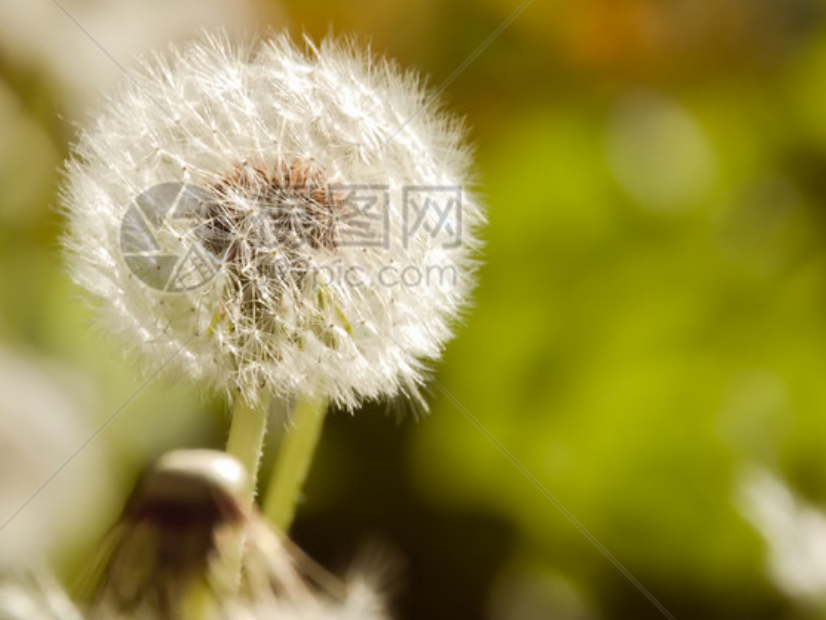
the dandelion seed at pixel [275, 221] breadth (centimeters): 4.6
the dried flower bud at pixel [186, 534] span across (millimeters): 19
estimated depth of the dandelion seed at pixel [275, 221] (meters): 0.290
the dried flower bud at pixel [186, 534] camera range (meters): 0.254
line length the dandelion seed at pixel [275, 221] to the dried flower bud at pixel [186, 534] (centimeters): 4.8
